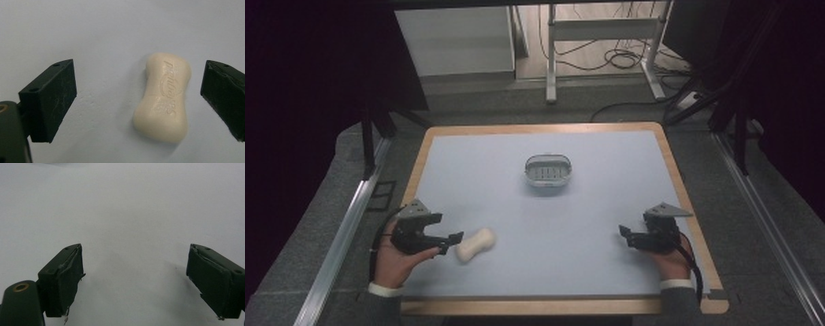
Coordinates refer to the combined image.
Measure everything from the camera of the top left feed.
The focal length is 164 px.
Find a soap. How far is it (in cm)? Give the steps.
Pixel: (165, 95)
Edge pixels: (155, 140), (176, 56)
Apparent span = √((176 - 155)² + (140 - 56)²) = 87 px
True span ≈ 8.7 cm
Depth = focal length · true span / apparent span = 164 · 8.7 / 87 = 16.4 cm
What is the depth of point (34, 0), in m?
0.227
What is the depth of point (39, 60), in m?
0.184
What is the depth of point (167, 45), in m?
0.221
